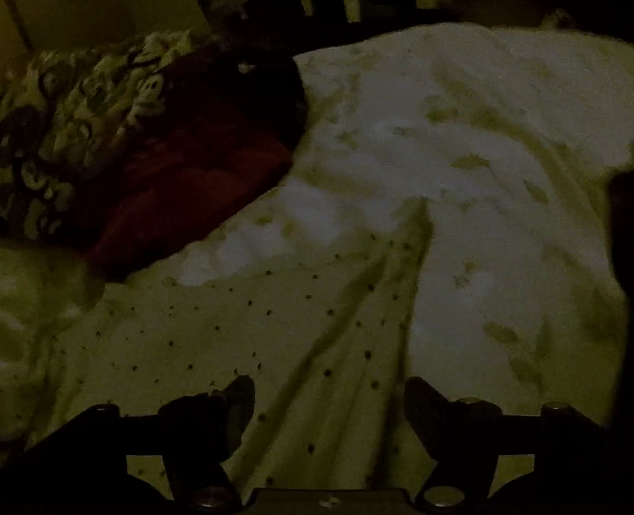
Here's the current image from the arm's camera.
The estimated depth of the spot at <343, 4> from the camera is 1692 mm.
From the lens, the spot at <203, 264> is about 405 mm away.
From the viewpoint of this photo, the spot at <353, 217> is 369 mm away.
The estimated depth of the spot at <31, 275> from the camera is 406 mm.
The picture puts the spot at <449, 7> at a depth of 1494 mm.
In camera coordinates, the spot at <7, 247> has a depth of 406 mm.
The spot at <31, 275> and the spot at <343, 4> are 1871 mm apart.
